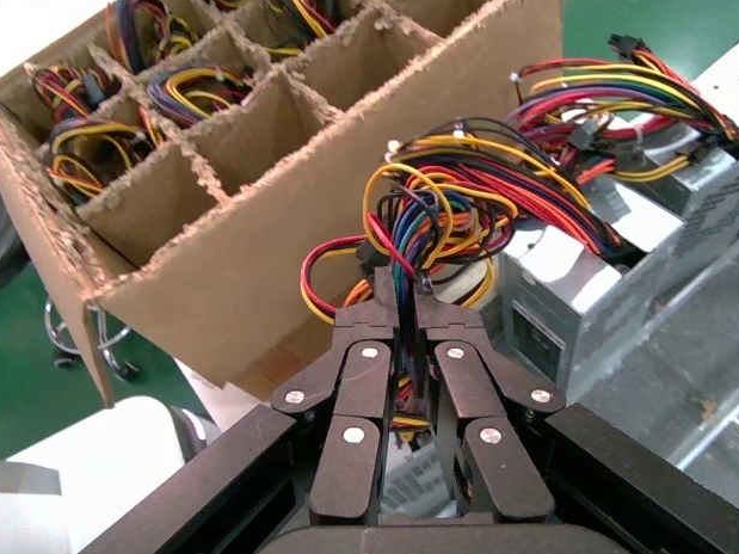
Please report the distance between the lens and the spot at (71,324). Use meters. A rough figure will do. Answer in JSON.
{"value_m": 0.34}

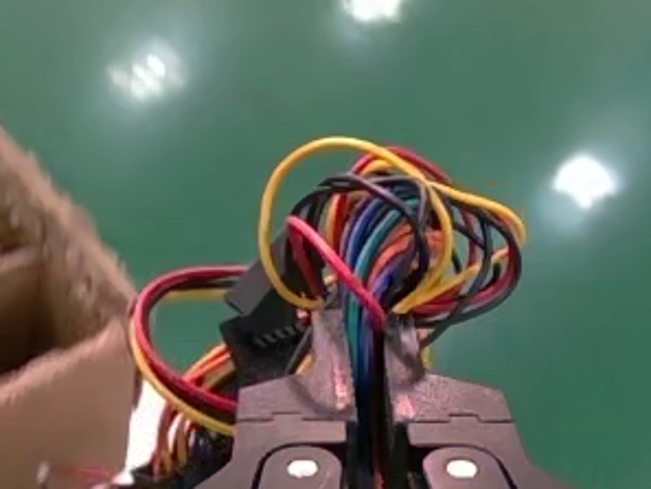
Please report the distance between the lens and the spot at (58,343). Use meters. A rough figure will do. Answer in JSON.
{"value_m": 0.58}

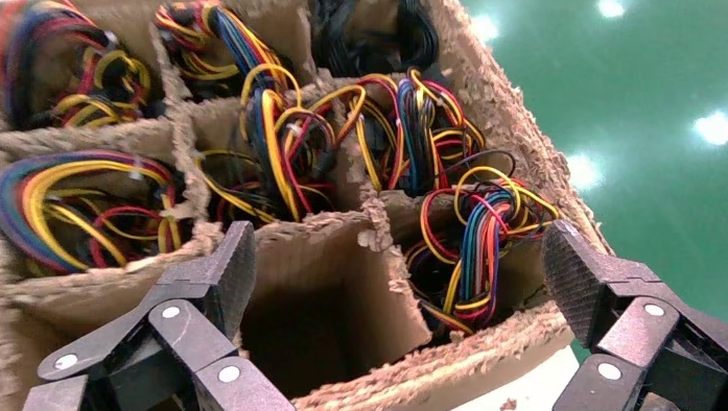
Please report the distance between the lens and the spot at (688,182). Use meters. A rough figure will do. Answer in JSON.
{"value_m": 1.50}

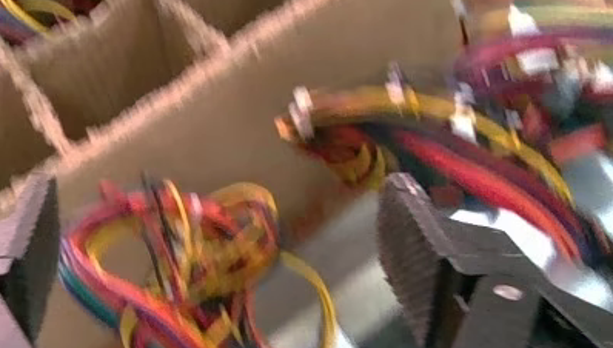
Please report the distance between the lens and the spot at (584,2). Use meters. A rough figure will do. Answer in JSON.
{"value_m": 0.33}

